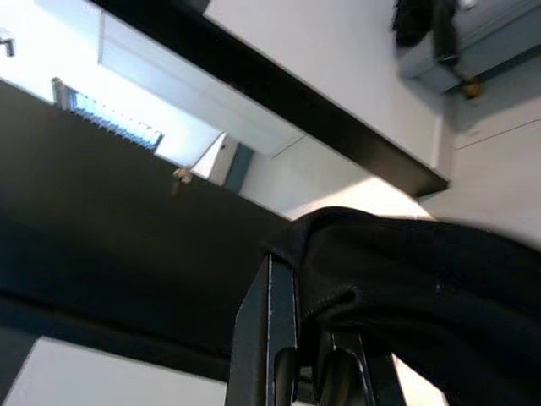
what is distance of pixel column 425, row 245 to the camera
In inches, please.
The range from the camera to pixel column 425, row 245 is 3.1 inches.
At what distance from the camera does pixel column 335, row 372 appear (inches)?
Pixel column 335, row 372 has a depth from the camera of 2.7 inches.
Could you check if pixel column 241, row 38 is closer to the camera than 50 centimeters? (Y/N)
N
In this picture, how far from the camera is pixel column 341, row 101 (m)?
In this image, the depth of pixel column 341, row 101 is roughly 1.002 meters.
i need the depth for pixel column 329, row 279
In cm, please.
The distance between the lens and pixel column 329, row 279 is 7.5 centimeters.
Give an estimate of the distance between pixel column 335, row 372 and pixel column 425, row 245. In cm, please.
Between pixel column 335, row 372 and pixel column 425, row 245, the distance is 3.5 centimeters.
